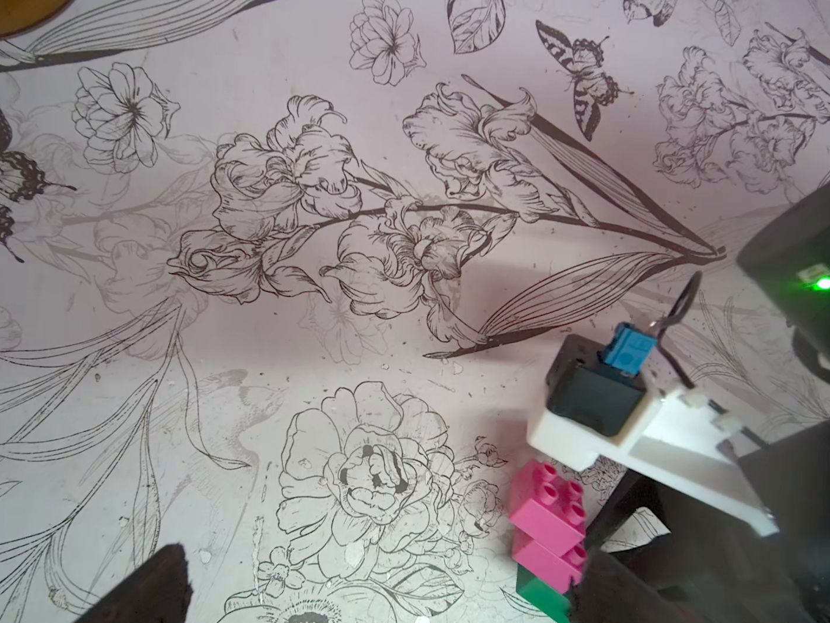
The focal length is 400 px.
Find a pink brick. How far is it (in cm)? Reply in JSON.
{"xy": [546, 499], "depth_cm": 19.8}
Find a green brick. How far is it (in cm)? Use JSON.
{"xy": [534, 590], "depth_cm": 21.5}
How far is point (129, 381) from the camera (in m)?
0.21
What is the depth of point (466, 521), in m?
0.24
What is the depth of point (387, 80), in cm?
27.4
